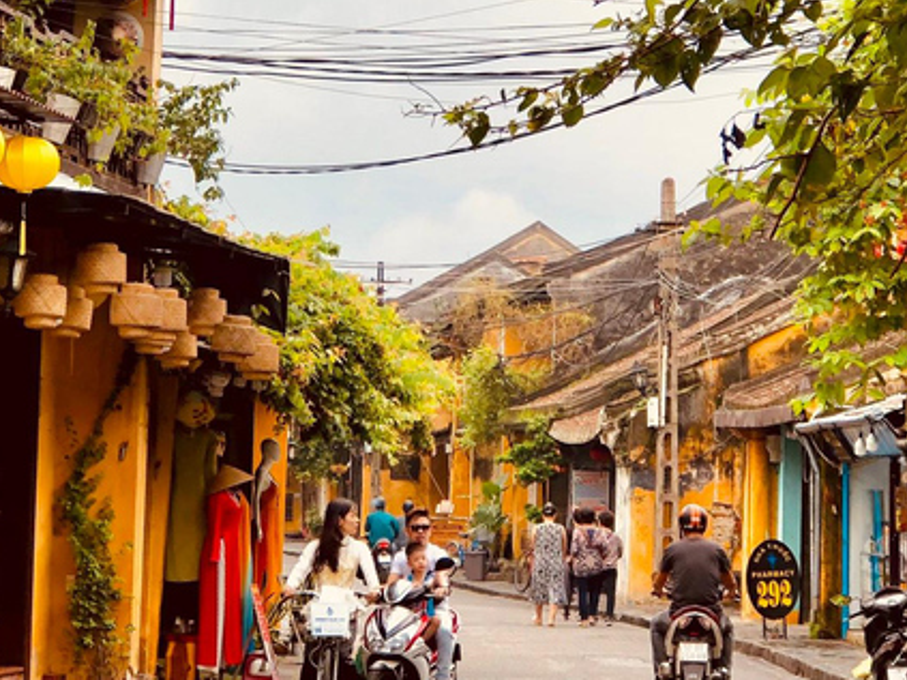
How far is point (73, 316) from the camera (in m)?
13.793
